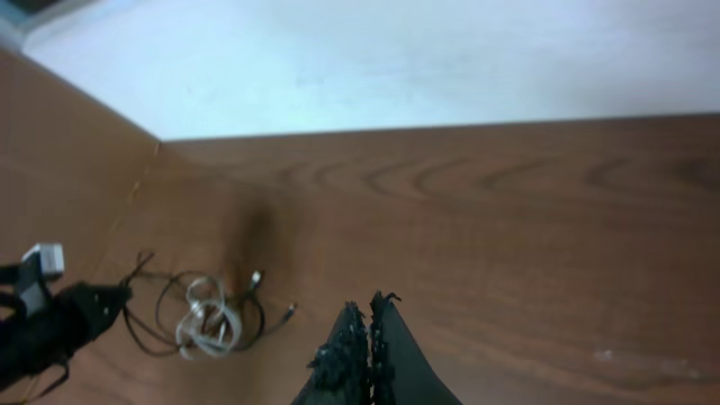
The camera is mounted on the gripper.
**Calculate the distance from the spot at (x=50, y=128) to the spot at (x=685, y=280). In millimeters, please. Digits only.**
1160

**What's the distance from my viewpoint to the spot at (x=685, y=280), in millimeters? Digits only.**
387

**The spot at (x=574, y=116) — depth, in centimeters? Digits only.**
51.1

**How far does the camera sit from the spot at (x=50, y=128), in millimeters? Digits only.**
819

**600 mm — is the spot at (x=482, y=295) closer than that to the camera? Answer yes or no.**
yes

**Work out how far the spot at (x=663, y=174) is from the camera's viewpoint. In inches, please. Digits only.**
17.2

